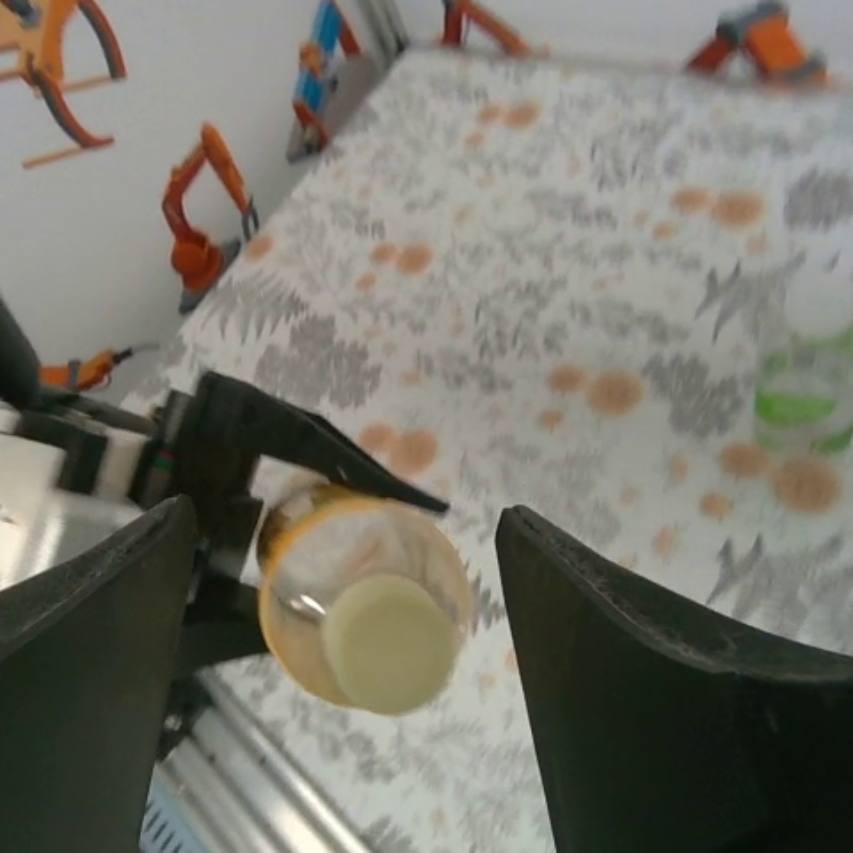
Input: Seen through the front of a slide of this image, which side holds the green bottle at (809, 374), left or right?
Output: Right.
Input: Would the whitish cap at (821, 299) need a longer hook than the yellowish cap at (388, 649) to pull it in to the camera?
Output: Yes.
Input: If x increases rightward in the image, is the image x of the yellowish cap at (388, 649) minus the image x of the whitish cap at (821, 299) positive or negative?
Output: Negative.
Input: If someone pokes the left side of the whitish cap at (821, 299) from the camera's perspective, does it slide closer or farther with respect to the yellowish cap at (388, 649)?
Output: Farther.
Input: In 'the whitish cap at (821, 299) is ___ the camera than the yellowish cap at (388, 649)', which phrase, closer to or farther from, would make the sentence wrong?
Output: Closer to.
